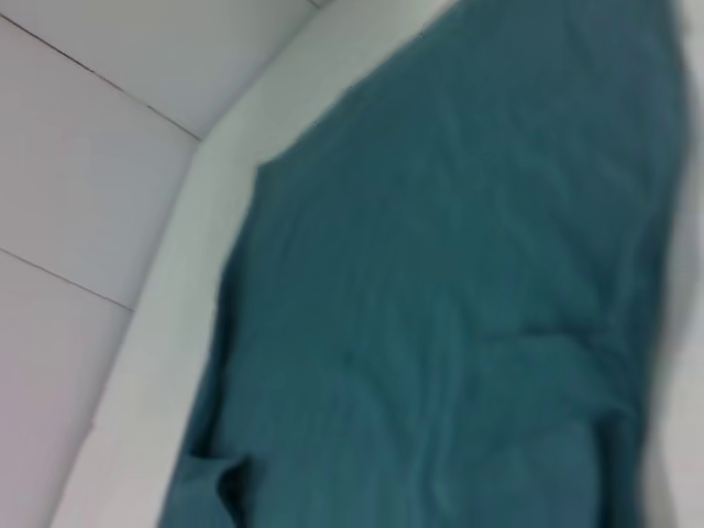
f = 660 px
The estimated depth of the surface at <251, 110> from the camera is 42.4 inches.
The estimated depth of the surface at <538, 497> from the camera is 11.0 inches.
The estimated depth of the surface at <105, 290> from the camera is 41.9 inches.
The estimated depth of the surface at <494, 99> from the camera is 18.9 inches.
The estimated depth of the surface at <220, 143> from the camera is 45.0 inches.
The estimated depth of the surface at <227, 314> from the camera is 27.1 inches.
